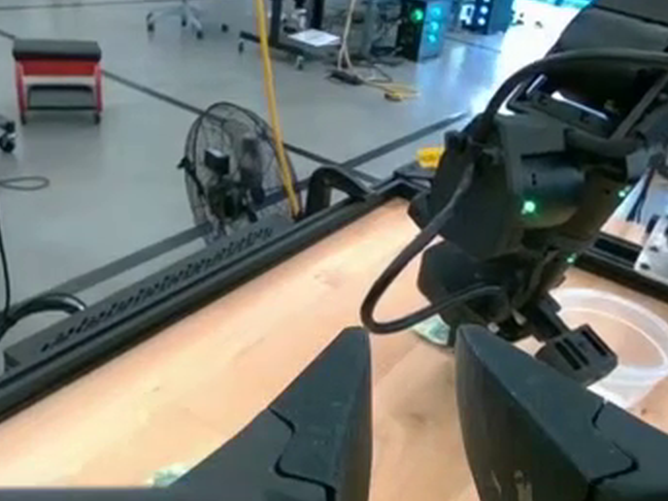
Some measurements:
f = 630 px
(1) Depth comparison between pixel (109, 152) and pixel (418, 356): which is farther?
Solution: pixel (109, 152)
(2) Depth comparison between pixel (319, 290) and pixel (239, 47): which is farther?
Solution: pixel (239, 47)
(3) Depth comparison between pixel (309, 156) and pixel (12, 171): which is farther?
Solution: pixel (309, 156)
